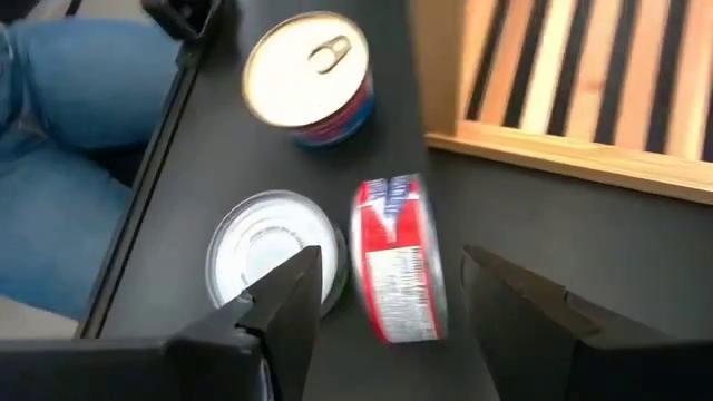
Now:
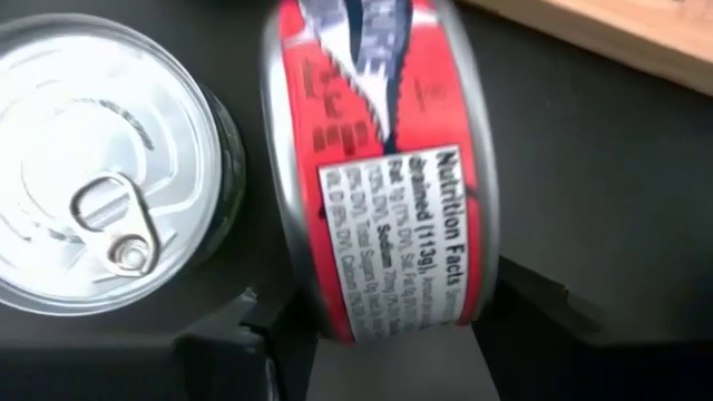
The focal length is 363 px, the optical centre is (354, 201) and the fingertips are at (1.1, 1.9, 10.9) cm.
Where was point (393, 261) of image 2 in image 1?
[395, 290]
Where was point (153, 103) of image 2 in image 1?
[308, 228]
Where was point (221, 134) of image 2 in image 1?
[337, 241]
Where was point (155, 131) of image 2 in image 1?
[305, 240]
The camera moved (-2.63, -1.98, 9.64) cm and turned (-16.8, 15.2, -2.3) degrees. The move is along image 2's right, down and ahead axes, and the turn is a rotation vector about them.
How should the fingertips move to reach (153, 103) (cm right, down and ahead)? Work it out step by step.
In image 1: (308, 228)
Lens distortion: too large to triangulate
Depth ≈ 9.6 cm
Right of the camera = (x - centre x) · depth / focal length = (153 - 354) · 9.6 / 363 = -5.3 cm
Down from the camera = (y - centre y) · depth / focal length = (103 - 201) · 9.6 / 363 = -2.6 cm
From the fingertips = (right, down, depth) - fingertips = (-5.3, -2.6, 9.6) - (1.1, 1.9, 10.9) = (-6.4, -4.5, -1.3) cm
Between the fingers? no
